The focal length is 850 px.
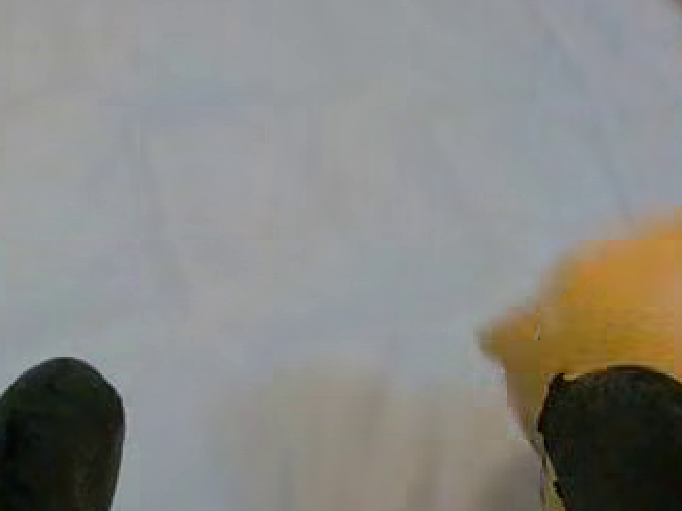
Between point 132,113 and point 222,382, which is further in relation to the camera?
point 132,113

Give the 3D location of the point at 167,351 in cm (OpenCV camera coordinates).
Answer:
(-6.3, 3.5, 30.3)

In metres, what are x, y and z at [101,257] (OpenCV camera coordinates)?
(-0.095, 0.001, 0.327)

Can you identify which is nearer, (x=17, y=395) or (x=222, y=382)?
(x=17, y=395)

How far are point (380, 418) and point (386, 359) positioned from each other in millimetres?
24

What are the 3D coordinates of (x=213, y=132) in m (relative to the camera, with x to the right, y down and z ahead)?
(-0.057, -0.054, 0.378)

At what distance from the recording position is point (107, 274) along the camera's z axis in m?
0.322

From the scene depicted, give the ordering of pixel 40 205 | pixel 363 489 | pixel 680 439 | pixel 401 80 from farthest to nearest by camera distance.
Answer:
pixel 401 80
pixel 40 205
pixel 363 489
pixel 680 439

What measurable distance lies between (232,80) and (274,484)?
0.205m

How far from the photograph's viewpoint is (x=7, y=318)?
31.0cm

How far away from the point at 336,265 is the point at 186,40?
0.161 metres

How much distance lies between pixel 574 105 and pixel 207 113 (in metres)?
0.170

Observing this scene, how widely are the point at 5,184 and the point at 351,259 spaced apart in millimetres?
149

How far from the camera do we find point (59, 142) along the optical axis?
36.7cm

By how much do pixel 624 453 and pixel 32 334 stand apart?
0.865 feet

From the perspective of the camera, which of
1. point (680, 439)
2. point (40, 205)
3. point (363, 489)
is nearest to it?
point (680, 439)

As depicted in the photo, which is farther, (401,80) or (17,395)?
(401,80)

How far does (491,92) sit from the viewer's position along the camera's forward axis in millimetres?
411

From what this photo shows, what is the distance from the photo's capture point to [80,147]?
1.200 feet

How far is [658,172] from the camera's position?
1.250ft

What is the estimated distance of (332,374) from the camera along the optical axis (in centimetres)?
30.0

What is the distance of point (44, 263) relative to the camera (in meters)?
0.324

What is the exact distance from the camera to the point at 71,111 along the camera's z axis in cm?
38.1
